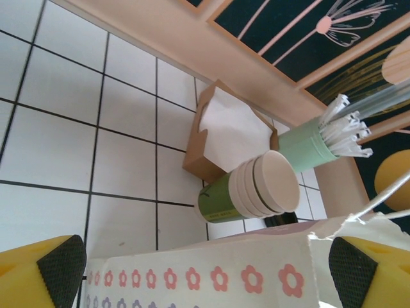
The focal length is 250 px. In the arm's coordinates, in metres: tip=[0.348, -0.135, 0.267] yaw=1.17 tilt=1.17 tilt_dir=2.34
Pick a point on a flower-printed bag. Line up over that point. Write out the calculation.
Flower-printed bag: pixel (193, 276)
Where the gripper would land: (38, 286)
Gap right in the image ≈ 0.050 m
Gap up in the image ≈ -0.002 m
Image right, in the arm's axes = (cos(yaw), sin(yaw)) = (cos(1.17), sin(1.17)) = (0.390, 0.921)
Image up, in the arm's axes = (-sin(yaw), cos(yaw)) = (-0.921, 0.390)
Move = gap right × image right + gap up × image up = 0.050 × (0.390, 0.921) + (-0.002) × (-0.921, 0.390) = (0.021, 0.045) m
Goal = tip + move = (0.348, -0.135) + (0.021, 0.045) = (0.369, -0.090) m
Distance to move = √(0.021² + 0.045²) = 0.050 m
Already lined up (within 0.02 m)? 0.050 ≥ 0.02, so no
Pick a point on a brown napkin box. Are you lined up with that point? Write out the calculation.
Brown napkin box: pixel (227, 131)
Where the gripper would land: (38, 286)
Gap right in the image ≈ 0.243 m
Gap up in the image ≈ 0.285 m
Image right, in the arm's axes = (cos(yaw), sin(yaw)) = (cos(1.17), sin(1.17)) = (0.390, 0.921)
Image up, in the arm's axes = (-sin(yaw), cos(yaw)) = (-0.921, 0.390)
Move = gap right × image right + gap up × image up = 0.243 × (0.390, 0.921) + 0.285 × (-0.921, 0.390) = (-0.168, 0.335) m
Goal = tip + move = (0.348, -0.135) + (-0.168, 0.335) = (0.180, 0.200) m
Distance to move = √((-0.168)² + 0.335²) = 0.375 m
Lined up (within 0.02 m)? 0.375 ≥ 0.02, so no
